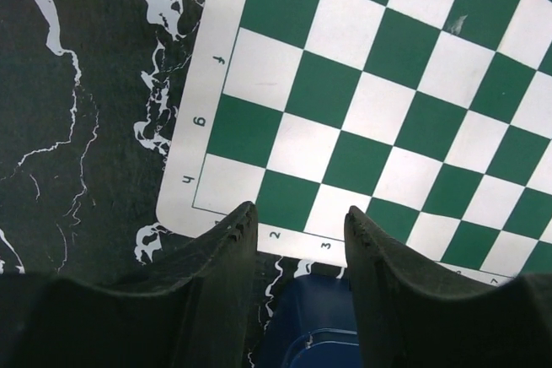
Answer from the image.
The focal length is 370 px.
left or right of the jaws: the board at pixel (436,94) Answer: right
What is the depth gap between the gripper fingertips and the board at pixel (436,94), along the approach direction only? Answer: 9.8 cm
